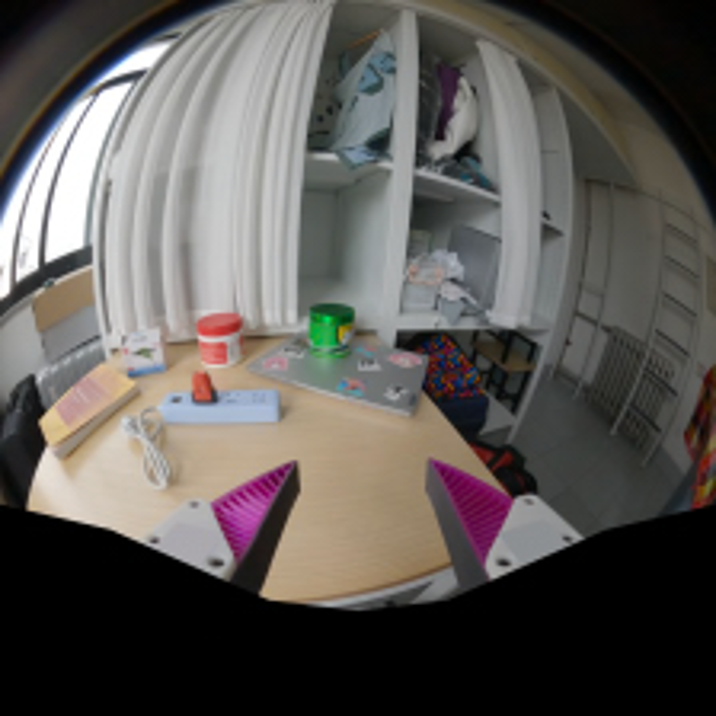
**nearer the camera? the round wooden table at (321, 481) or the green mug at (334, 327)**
The round wooden table is closer to the camera.

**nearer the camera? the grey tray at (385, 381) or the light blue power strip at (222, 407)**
The light blue power strip is closer to the camera.

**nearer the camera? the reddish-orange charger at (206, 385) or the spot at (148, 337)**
The reddish-orange charger at (206, 385) is closer to the camera.

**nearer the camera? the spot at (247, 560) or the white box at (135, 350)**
The spot at (247, 560) is closer to the camera.

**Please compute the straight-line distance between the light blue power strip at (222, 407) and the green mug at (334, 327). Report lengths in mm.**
Just about 253 millimeters.

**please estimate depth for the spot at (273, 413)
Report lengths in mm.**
Close to 372 millimeters.

